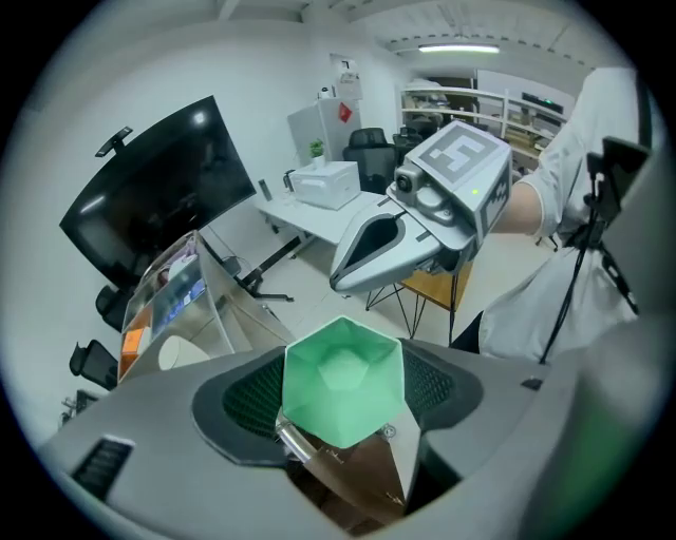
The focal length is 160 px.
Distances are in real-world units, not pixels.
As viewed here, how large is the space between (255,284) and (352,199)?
4.419 ft

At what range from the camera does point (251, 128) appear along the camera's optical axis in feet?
3.52

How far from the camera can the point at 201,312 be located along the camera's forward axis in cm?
31.5

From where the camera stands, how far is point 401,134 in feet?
6.46

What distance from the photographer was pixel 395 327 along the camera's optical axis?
46.78 inches

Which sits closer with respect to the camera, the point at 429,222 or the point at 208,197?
the point at 429,222

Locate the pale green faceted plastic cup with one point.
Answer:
[343, 379]

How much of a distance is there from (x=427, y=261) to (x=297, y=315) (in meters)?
1.43

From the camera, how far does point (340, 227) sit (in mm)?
911

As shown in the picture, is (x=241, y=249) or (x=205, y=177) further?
(x=241, y=249)

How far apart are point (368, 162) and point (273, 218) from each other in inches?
44.44

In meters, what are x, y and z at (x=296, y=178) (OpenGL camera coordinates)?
(-0.310, 0.636, -1.061)

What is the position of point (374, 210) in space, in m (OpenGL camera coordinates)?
(0.038, 0.060, -0.164)

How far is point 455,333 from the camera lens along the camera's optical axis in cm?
105.2

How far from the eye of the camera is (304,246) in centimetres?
202.9

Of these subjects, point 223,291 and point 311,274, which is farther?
point 311,274

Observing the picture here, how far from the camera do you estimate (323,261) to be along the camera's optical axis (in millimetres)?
1799

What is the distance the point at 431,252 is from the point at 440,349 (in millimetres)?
79
